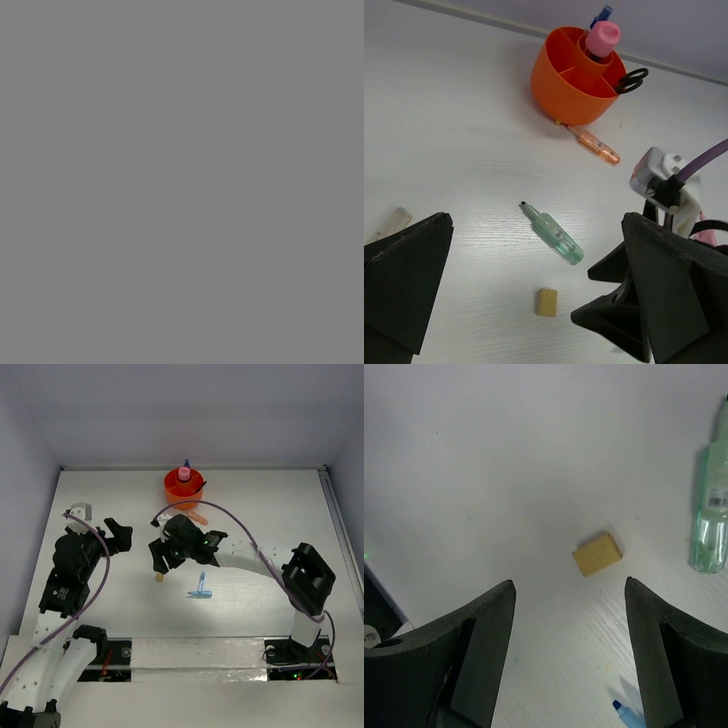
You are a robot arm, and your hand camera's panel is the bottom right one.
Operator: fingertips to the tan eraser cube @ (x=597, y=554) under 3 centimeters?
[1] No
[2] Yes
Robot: 1
